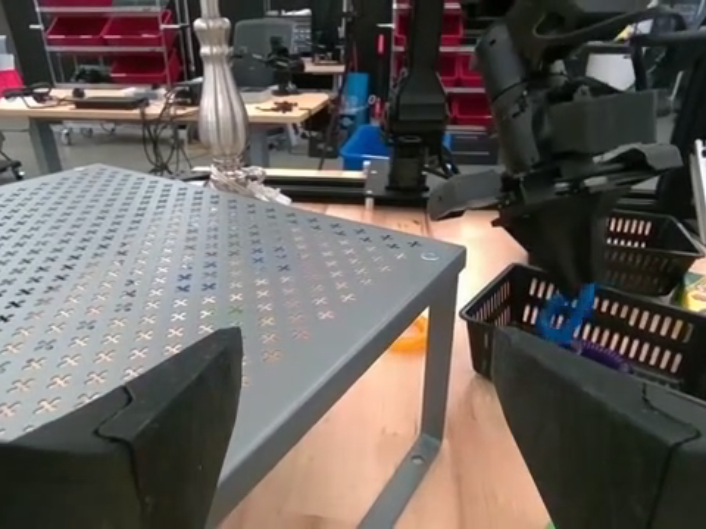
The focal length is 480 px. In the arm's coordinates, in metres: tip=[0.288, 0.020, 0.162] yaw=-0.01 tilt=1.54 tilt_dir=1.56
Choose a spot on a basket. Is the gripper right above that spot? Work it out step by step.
Basket: at (671, 343)
Spot straight below the gripper: (371, 457)
Offset right in the picture ≈ 0.238 m
Offset up in the picture ≈ 0.207 m
Picture right, in the arm's axes = (cos(yaw), sin(yaw)) = (cos(-0.01), sin(-0.01)) = (1.000, -0.010)
Picture up, in the arm's axes = (-sin(yaw), cos(yaw)) = (0.010, 1.000)
Move = offset right * picture right + offset up * picture up = 0.238 * (1.000, -0.010) + 0.207 * (0.010, 1.000) = (0.240, 0.205) m
Goal = tip + move = (0.288, 0.020) + (0.240, 0.205) = (0.528, 0.225) m
Length of the move = sqrt(0.240^2 + 0.205^2) = 0.316 m
Lined up (within 0.02 m)? 0.316 >= 0.02, so no
